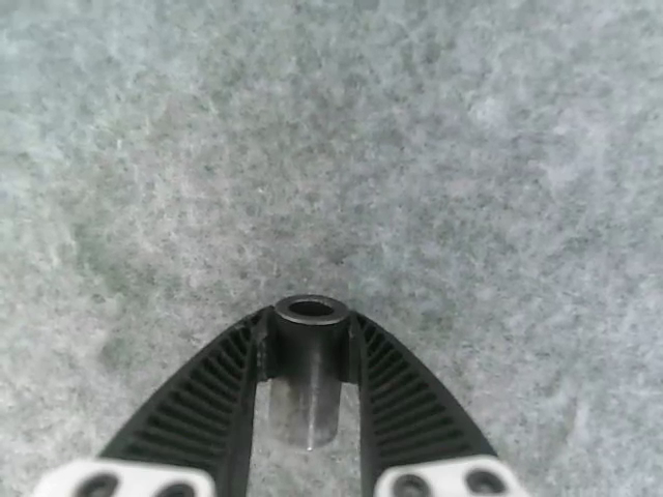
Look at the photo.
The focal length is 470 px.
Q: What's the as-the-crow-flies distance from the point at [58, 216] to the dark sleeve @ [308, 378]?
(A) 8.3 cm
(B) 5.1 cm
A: A
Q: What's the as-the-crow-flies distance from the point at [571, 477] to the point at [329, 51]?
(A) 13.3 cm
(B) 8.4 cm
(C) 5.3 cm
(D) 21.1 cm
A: A
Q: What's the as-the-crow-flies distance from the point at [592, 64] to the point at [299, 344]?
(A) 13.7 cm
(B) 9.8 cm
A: B
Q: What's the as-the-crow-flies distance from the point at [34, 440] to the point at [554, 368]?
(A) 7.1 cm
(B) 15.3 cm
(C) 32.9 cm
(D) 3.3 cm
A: B
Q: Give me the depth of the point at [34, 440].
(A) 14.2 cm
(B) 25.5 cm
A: A
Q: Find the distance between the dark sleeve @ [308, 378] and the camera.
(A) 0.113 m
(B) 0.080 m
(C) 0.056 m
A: A
